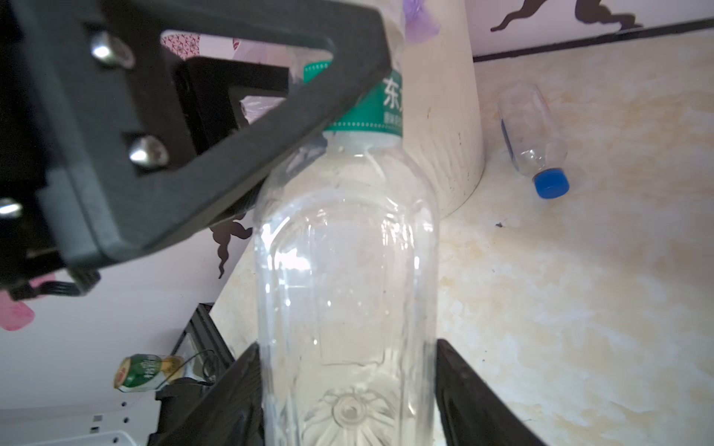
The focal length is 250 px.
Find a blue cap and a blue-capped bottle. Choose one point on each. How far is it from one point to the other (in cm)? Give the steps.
Blue cap: at (551, 183), depth ≈ 28.8 cm
Blue-capped bottle: at (531, 132), depth ≈ 31.3 cm
Gap across the image ≈ 6.3 cm
Depth gap = 31.3 - 28.8 = 2.5 cm
Distance = √(gap across the image² + depth gap²) = √(6.3² + 2.5²) = 6.8 cm
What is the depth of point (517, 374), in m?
0.266
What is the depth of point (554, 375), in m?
0.250
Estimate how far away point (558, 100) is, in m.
0.361
